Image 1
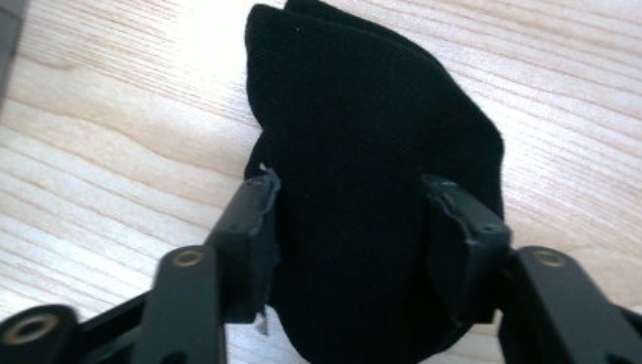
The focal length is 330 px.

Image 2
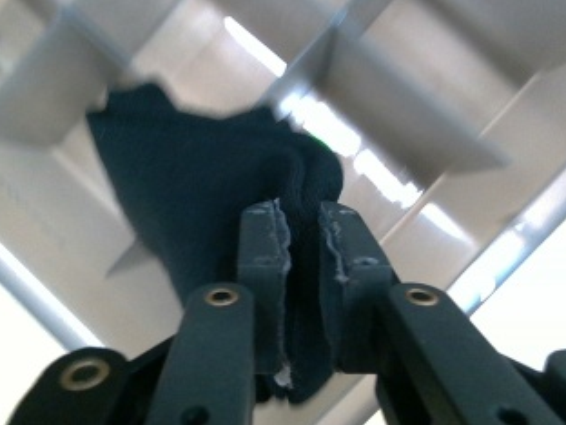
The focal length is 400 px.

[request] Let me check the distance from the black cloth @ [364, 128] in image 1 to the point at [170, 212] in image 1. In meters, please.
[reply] 0.076 metres
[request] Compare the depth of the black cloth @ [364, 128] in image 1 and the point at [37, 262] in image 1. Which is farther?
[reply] The point at [37, 262] in image 1
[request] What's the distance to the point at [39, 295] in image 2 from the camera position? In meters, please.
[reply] 0.105 metres
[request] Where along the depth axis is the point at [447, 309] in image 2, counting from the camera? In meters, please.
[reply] 0.068 metres
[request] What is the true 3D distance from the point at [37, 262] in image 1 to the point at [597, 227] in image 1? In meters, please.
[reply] 0.197 metres
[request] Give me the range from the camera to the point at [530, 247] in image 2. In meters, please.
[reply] 0.098 metres
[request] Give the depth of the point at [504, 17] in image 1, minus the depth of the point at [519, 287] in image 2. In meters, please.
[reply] -0.063 metres
